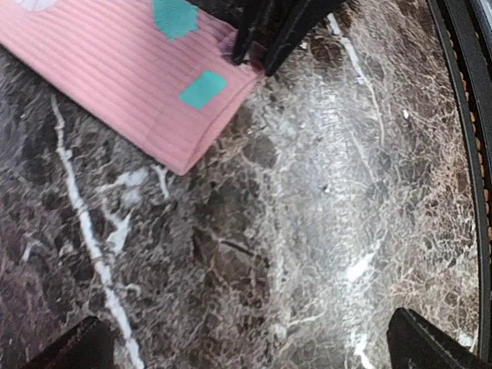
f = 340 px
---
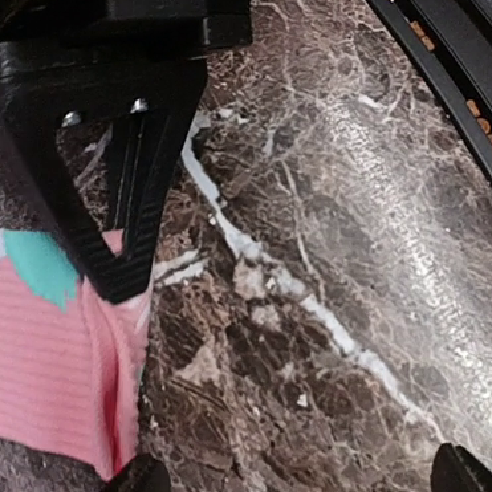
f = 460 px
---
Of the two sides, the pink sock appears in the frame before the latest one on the left.
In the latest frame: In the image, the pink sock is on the left.
